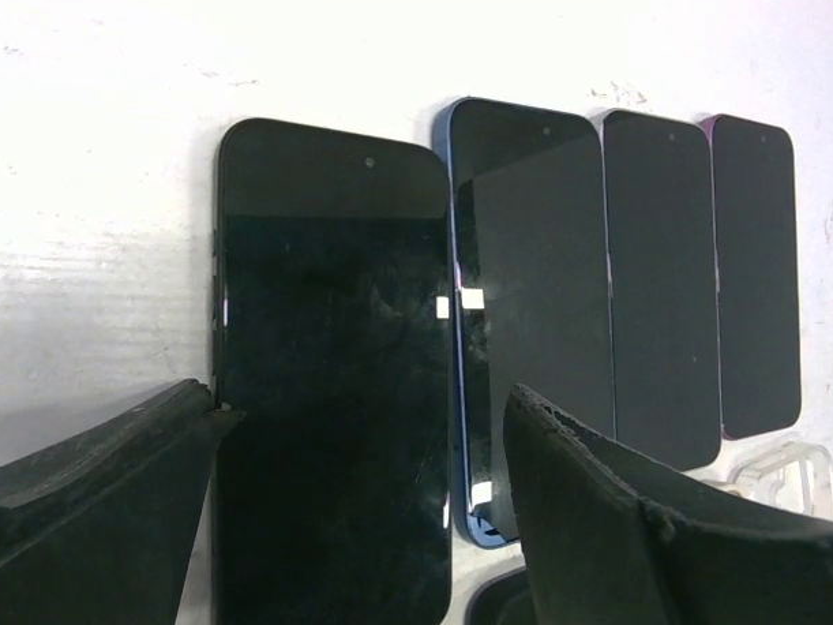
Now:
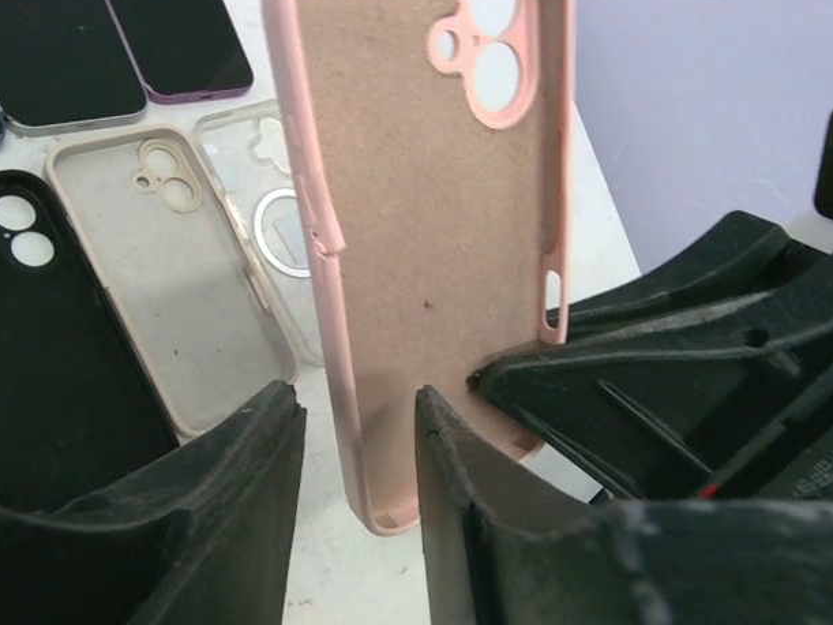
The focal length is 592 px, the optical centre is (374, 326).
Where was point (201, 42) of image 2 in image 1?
[772, 373]
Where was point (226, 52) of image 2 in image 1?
[787, 383]
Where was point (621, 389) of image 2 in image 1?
out of view
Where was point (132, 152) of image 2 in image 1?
hidden
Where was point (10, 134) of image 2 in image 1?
hidden
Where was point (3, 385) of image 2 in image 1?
out of view
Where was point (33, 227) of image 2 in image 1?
hidden
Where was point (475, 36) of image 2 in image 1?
out of view
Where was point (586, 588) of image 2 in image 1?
on the gripper
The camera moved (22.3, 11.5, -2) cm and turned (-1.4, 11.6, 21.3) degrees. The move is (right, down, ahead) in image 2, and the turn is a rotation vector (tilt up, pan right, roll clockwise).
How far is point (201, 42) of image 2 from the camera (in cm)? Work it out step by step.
Match in image 1: (772, 373)
Lens distortion: small
Corrected for the turn = (772, 373) rotated by (1.4, -11.6, -21.3) degrees = (608, 243)
Parallax in x = 608 − 201 = 407 px
Pixels from centre = 608 − 374 = 234 px
Depth = (focal length × move right − pixels from centre × move ahead) / parallax = (592 × 22.3 − 234 × (-2)) / 407 = (13201.6 − (-468)) / 407 = 13669.6 / 407 = 33.6 cm
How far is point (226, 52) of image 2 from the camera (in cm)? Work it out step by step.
Match in image 1: (787, 383)
Lens distortion: small
Corrected for the turn = (787, 383) rotated by (1.4, -11.6, -21.3) degrees = (622, 247)
Parallax in x = 622 − 226 = 396 px
Pixels from centre = 622 − 374 = 248 px
Depth = (focal length × move right − pixels from centre × move ahead) / parallax = (592 × 22.3 − 248 × (-2)) / 396 = (13201.6 − (-496)) / 396 = 13697.6 / 396 = 34.6 cm
